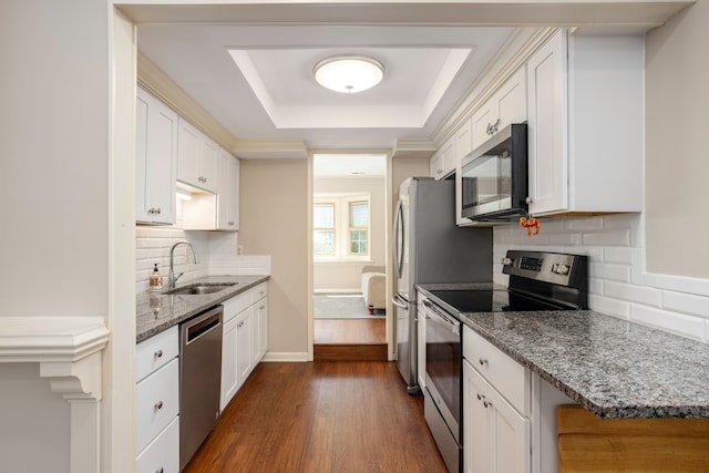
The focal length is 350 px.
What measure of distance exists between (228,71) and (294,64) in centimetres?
47

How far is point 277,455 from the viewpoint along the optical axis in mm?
2057

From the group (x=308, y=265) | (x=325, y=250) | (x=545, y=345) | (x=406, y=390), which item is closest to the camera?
(x=545, y=345)

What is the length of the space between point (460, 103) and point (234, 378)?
2590mm

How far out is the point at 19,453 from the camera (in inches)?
41.3

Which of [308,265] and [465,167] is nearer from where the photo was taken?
[465,167]

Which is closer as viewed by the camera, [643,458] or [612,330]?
[643,458]

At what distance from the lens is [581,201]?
1.40 metres

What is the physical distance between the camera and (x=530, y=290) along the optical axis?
2.12m

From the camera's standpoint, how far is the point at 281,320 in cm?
369

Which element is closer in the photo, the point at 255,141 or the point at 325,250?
the point at 255,141

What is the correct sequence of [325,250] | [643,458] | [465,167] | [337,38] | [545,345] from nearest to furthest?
[643,458] < [545,345] < [337,38] < [465,167] < [325,250]

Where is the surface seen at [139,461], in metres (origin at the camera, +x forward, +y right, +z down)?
(1.41, -0.87, 0.91)

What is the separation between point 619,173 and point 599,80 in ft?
1.25

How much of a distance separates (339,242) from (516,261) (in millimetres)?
5371

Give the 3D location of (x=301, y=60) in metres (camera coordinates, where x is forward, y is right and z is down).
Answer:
(2.24, -0.34, -1.13)

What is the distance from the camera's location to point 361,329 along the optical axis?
4.45m

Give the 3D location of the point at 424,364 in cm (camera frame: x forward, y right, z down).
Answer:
(250, 50, 92)

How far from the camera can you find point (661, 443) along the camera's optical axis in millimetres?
932

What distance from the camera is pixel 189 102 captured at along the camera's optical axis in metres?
2.38

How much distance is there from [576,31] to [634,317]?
116cm

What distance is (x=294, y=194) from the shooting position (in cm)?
373

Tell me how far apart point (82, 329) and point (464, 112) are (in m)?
2.41
